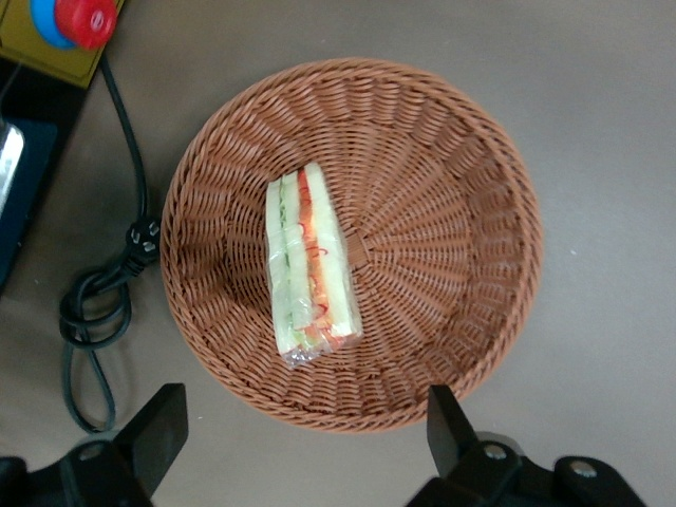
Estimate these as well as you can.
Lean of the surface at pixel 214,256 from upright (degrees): 32
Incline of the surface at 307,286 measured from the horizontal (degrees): 41
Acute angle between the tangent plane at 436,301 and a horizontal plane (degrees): 4
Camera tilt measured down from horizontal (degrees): 81
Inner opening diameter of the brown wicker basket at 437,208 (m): 0.272
